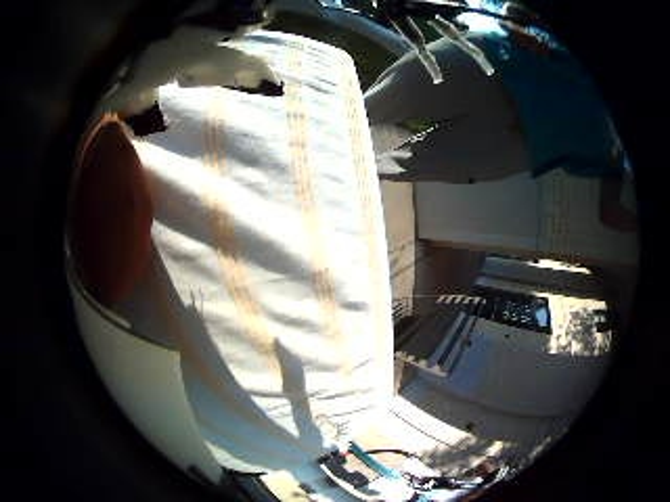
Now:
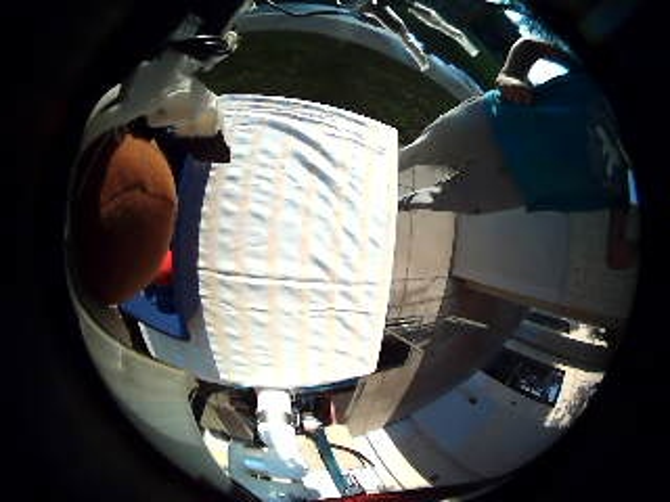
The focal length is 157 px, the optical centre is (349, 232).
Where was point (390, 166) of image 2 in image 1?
[353, 115]
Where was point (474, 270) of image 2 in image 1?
[440, 230]
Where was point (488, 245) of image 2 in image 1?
[452, 203]
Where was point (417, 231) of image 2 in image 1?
hidden
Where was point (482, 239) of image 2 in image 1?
[444, 197]
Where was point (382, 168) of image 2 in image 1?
[335, 121]
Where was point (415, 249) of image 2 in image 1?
hidden
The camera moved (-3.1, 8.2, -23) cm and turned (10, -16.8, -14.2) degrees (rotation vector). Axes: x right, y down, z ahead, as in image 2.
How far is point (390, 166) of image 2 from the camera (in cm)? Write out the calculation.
Match in image 1: (353, 115)
Lens distortion: too large to triangulate
Depth ≈ 38.4 cm
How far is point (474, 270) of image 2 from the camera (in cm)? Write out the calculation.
Match in image 1: (440, 230)
Lens distortion: too large to triangulate
Depth ≈ 131.8 cm
